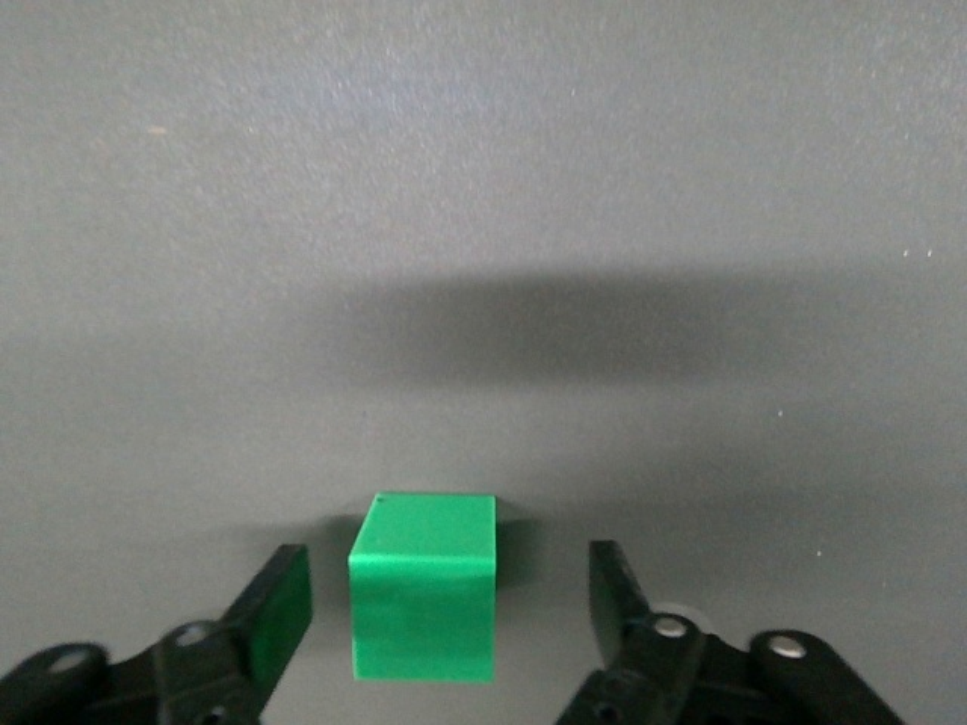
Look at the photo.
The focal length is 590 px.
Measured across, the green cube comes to 35 mm.
